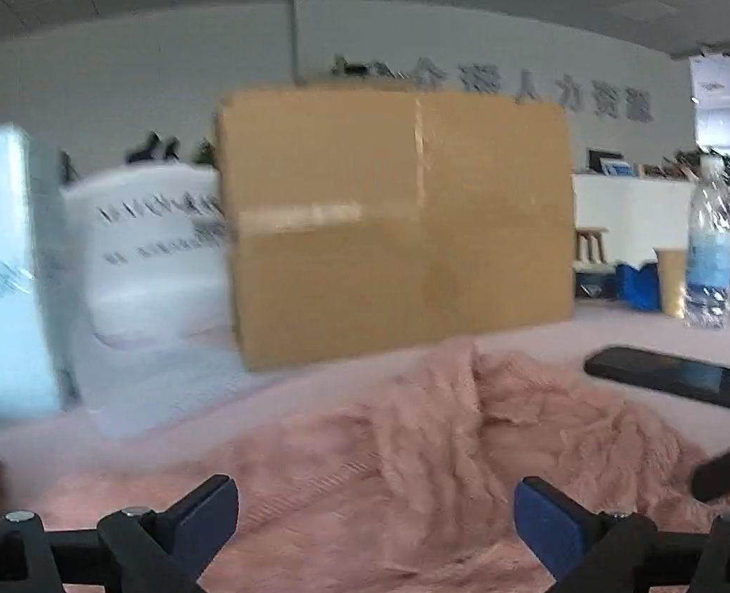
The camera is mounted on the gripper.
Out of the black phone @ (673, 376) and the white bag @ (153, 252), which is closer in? The black phone is nearer.
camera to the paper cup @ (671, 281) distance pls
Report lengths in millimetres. 633 mm, roughly.
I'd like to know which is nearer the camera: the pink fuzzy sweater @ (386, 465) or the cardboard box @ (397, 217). The pink fuzzy sweater is nearer the lens.
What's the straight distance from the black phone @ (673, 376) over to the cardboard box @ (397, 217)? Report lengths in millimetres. Somewhere around 312 mm.
